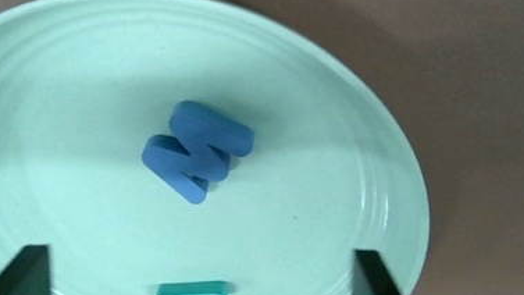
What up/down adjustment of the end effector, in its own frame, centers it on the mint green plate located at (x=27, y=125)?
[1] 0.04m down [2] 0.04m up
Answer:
[2] 0.04m up
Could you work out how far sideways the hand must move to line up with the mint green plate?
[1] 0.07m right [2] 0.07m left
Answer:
[2] 0.07m left
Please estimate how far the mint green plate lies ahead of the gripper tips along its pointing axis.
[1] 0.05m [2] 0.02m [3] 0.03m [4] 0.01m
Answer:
[1] 0.05m
